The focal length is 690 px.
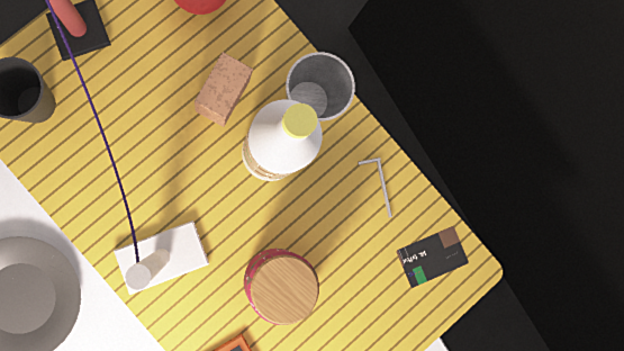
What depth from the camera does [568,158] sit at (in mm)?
1112

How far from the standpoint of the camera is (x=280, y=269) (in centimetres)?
78.3

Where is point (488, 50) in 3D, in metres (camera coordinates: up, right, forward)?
(0.206, 0.288, 1.139)

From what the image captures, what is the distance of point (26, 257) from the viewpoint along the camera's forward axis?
842 mm

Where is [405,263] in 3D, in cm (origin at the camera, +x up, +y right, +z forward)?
(-11.6, 12.3, 92.0)

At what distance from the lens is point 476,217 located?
1.643 m

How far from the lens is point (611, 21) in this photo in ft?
2.758

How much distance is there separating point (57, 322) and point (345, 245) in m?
0.375

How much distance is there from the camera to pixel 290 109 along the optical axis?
1.985 ft

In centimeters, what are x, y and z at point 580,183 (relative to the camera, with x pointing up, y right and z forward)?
(-1.3, 42.9, 112.4)

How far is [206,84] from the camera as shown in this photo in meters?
0.816

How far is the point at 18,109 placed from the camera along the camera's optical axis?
853mm

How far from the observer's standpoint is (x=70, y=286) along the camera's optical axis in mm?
842
